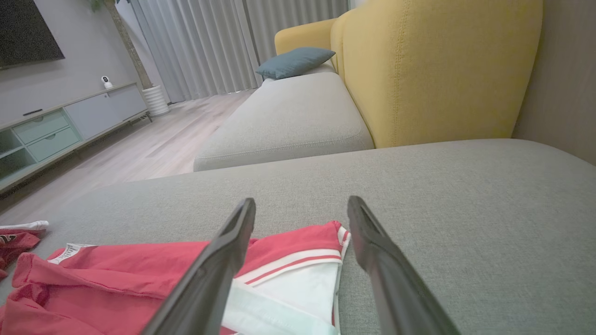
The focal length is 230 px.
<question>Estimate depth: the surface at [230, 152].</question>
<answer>68.4 centimetres</answer>
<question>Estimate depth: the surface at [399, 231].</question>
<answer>26.4 centimetres</answer>
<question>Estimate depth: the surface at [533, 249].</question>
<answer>21.9 centimetres</answer>
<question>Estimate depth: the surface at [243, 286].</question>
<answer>21.9 centimetres</answer>
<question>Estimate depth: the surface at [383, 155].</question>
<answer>43.1 centimetres</answer>
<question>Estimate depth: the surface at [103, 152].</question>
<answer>218.2 centimetres</answer>
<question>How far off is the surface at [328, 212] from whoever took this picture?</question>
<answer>30.9 centimetres</answer>
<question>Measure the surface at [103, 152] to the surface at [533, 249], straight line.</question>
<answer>292.4 centimetres</answer>
